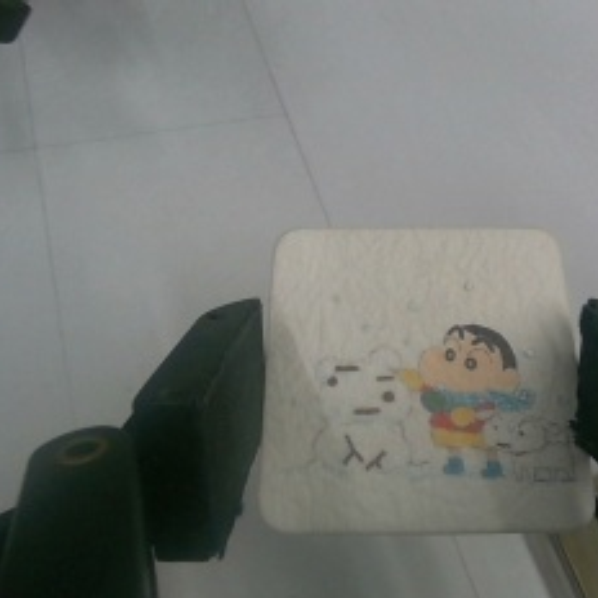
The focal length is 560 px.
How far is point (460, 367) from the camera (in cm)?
8.8
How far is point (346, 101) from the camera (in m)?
0.23
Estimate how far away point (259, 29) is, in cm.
24.4
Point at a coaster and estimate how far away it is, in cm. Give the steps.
Position in the image: (421, 395)
Opposite edges: (266, 381), (576, 381)
Size in the image = 576 - 266 = 310 px
Physical size ≈ 4.9 cm
Distance from the camera = focal length · physical size / size in the image = 560 · 4.9 / 310 = 8.9 cm
